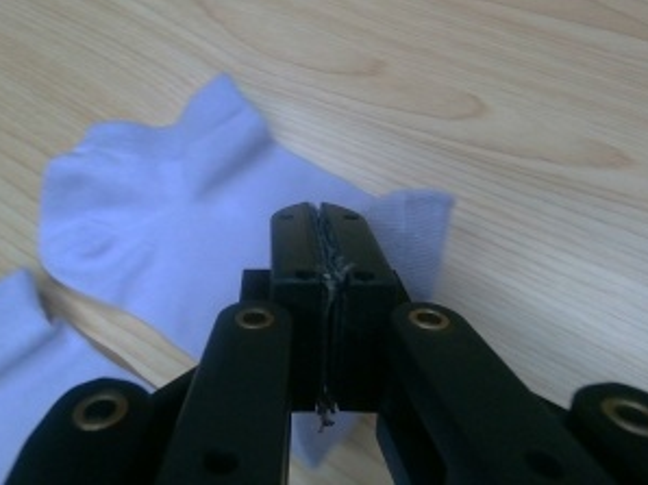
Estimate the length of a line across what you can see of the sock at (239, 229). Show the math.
Real span ≈ 8.3 cm
Opposite edges: (178, 345), (283, 148)
Span in the image = √((283 − 178)² + (345 − 148)²) = 223 px
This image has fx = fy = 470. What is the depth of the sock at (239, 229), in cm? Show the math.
Depth = focal length × real span / span in the image = 470 × 8.3 / 223 = 17.5 cm
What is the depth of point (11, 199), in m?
0.196
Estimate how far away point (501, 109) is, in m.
0.176
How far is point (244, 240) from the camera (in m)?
0.171
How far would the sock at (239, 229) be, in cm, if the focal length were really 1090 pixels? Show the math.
Depth = focal length × real span / span in the image = 1090 × 8.3 / 223 = 40.6 cm
